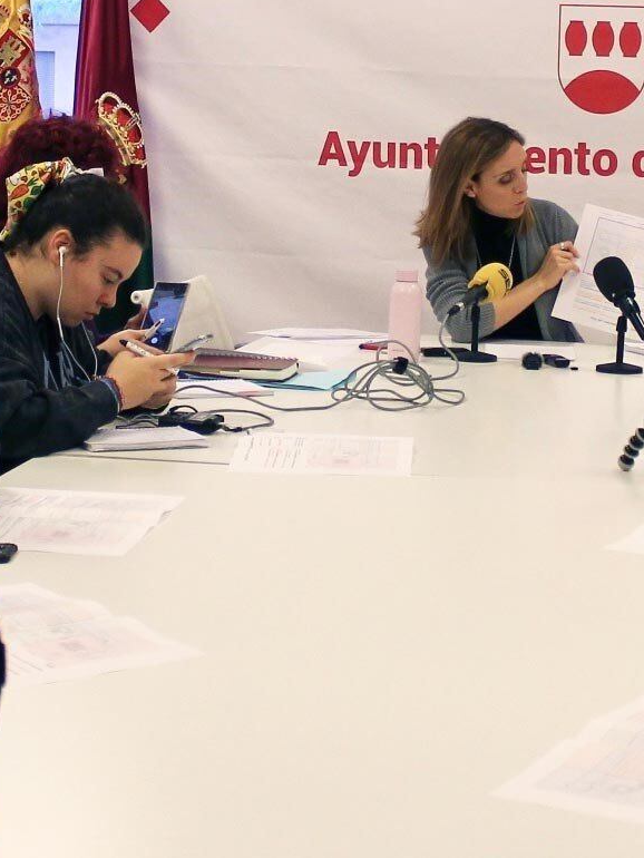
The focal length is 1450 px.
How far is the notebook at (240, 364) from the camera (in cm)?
319.1
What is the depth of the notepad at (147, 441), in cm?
247.5
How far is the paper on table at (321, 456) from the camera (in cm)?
239.3
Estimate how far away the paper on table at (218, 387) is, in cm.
303.7
